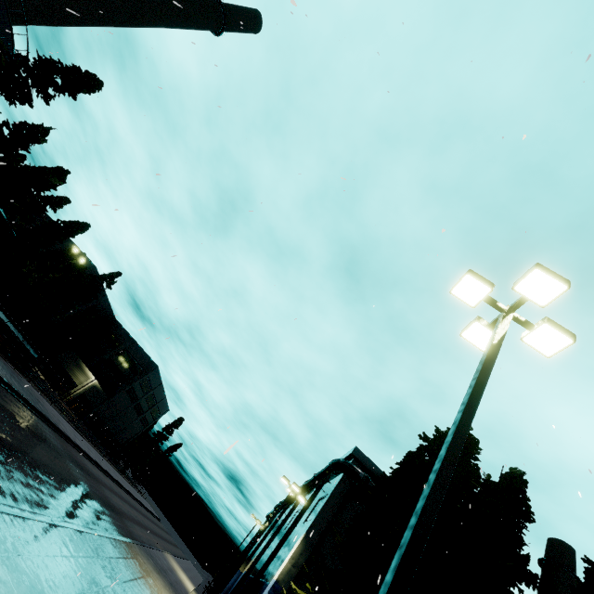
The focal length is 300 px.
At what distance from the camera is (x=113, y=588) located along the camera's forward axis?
448 inches

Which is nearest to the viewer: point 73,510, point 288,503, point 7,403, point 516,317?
point 516,317

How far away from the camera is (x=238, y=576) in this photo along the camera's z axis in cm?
4059

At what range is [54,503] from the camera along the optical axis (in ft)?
42.3

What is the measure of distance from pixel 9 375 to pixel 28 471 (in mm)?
12973

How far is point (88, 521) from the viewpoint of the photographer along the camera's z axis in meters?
16.0

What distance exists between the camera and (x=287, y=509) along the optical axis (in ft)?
156

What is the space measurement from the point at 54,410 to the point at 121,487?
19.5 metres

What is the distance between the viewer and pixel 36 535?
28.1ft

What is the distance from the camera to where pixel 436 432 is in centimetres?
1605

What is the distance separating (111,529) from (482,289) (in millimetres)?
26099

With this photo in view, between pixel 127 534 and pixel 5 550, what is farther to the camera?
pixel 127 534

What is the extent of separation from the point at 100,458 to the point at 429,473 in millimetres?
45152

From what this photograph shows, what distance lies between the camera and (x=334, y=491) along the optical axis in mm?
23844

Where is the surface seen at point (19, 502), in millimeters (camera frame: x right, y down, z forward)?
(-9212, 6835, 9875)

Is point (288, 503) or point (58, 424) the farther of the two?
point (288, 503)

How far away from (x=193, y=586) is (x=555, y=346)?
53223 mm

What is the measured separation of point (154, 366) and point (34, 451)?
4867 cm

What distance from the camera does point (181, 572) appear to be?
3731cm

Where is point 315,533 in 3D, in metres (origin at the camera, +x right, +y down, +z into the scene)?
(1.33, 17.35, 21.81)

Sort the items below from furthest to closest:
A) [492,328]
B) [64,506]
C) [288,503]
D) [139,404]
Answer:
[139,404] > [288,503] > [64,506] > [492,328]

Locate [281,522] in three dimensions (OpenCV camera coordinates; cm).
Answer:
(-196, 2889, 3797)

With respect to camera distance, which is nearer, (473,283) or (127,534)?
(473,283)
